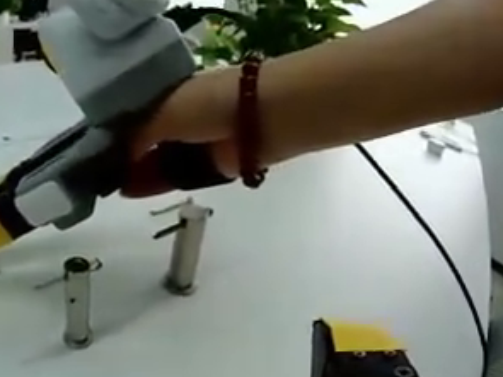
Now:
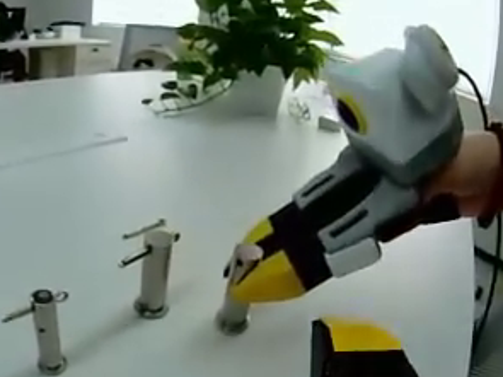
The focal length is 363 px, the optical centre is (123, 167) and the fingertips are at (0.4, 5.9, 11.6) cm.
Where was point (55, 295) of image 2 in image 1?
[89, 263]
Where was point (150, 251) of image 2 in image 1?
[184, 224]
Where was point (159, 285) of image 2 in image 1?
[189, 262]
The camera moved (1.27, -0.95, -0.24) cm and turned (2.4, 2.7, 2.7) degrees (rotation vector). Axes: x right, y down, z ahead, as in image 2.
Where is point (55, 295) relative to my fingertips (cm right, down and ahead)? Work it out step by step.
Match in image 1: (89, 263)
Lens distortion: too large to triangulate
Estimated depth: about 18.1 cm
Right of the camera: about -3.6 cm
Down from the camera: about 6.8 cm
Offset = (right, down, depth) - fingertips = (-3.6, 6.8, 18.1) - (0.4, 5.9, 11.6) = (-4.0, 0.9, 6.5) cm
Would closing now pinch that exact spot? no
